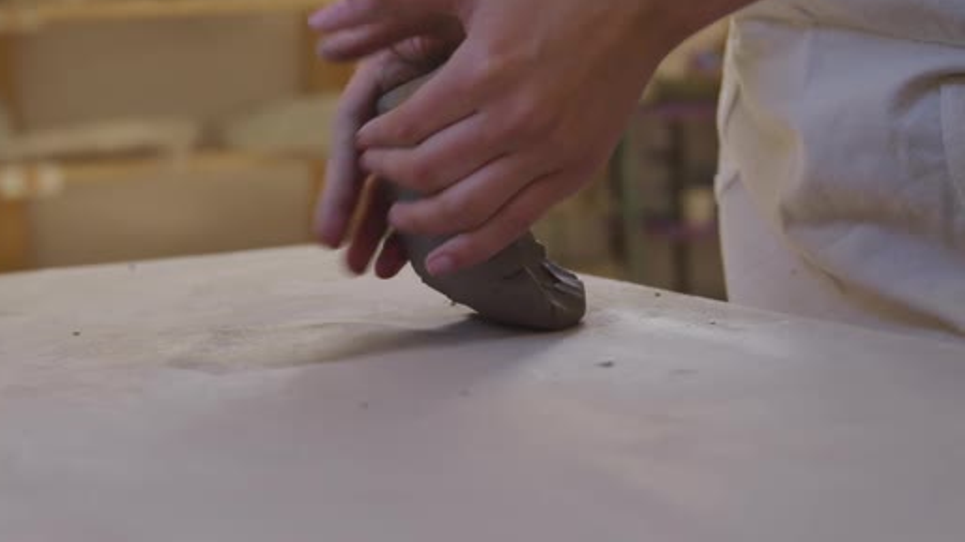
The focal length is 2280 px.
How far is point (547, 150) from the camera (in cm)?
90.0
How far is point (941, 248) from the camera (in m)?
1.03
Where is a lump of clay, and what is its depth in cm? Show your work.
Position in the image: (500, 274)
Edge pixels: (378, 109), (562, 329)
Span in pixels = sqrt((562 - 378)^2 + (329 - 109)^2) = 287 px
True span: about 12.5 cm
Depth = focal length * true span / span in pixels = 2280 * 12.5 / 287 = 99.3 cm
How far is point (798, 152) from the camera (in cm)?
106.7
